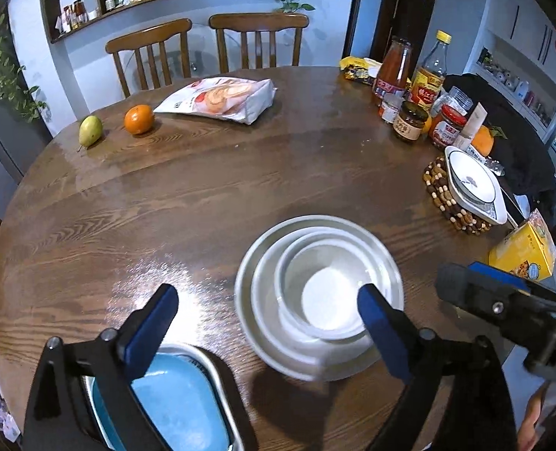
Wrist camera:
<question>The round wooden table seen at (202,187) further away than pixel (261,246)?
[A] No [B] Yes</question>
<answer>[B] Yes</answer>
